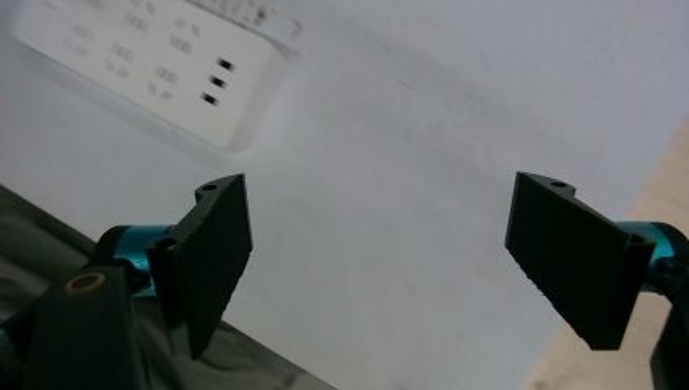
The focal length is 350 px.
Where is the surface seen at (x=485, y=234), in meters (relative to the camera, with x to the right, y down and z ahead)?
(0.103, 0.029, 0.256)

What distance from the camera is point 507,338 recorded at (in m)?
0.25

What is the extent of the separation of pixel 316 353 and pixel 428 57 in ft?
0.80

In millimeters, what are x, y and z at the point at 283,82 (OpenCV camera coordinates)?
(-48, -89, 280)

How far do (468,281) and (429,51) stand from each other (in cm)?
17.3

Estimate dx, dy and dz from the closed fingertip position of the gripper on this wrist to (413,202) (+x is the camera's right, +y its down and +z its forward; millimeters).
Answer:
(43, -1, 152)

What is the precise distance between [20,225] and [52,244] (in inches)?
1.44

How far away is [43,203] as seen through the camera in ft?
1.05

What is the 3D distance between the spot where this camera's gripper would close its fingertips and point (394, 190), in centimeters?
15.8

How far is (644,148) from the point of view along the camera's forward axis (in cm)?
23.9

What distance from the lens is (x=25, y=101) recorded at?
32.1 centimetres

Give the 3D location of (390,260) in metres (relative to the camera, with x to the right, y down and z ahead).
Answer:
(0.036, 0.050, 0.268)

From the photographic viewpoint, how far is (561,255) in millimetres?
84

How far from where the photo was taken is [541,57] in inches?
9.80

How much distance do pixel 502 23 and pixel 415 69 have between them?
6.9cm

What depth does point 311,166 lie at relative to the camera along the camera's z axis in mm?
278

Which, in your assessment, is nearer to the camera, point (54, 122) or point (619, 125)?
point (619, 125)

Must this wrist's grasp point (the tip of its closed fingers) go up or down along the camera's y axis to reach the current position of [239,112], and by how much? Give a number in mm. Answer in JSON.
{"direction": "up", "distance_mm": 66}

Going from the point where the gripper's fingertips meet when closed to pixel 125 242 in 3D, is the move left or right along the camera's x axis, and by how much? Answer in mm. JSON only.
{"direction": "left", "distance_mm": 56}

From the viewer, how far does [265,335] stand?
0.28 m

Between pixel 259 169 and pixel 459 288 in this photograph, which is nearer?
pixel 459 288

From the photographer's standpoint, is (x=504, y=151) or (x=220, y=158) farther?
(x=220, y=158)

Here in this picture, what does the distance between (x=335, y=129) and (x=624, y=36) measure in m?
0.21

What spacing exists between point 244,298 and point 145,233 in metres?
0.23

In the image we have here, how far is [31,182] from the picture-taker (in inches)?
12.67
